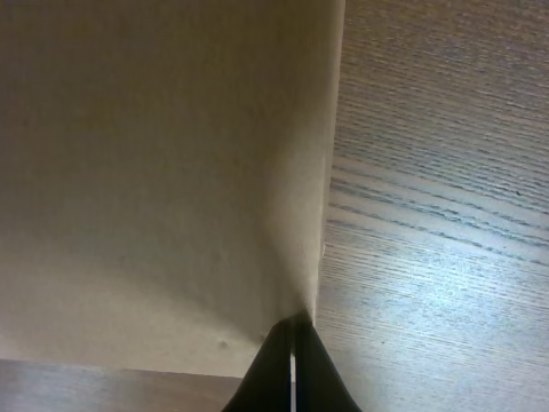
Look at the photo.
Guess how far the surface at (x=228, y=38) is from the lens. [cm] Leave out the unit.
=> 15.2
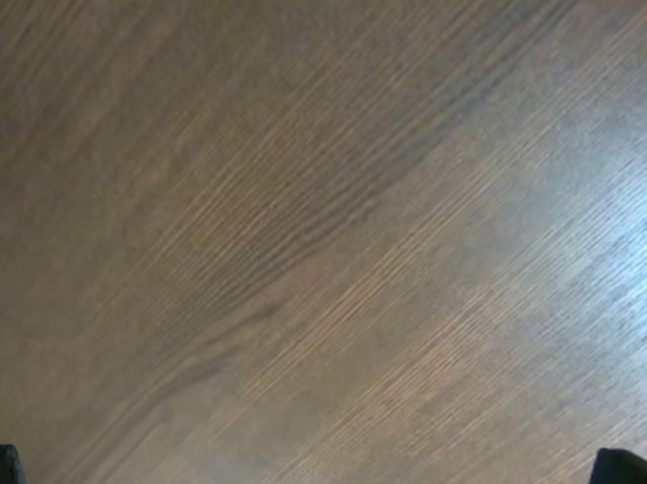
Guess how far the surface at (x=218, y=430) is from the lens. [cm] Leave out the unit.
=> 33.8
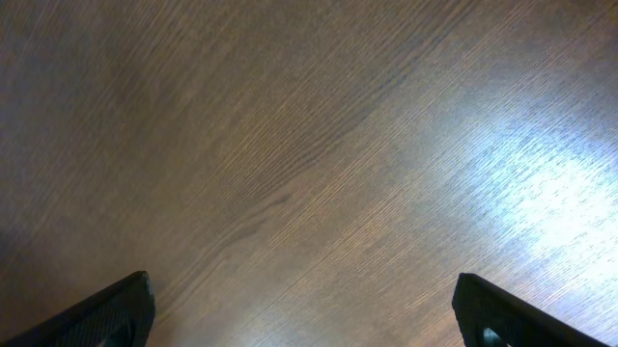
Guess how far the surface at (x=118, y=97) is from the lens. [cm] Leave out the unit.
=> 30.2
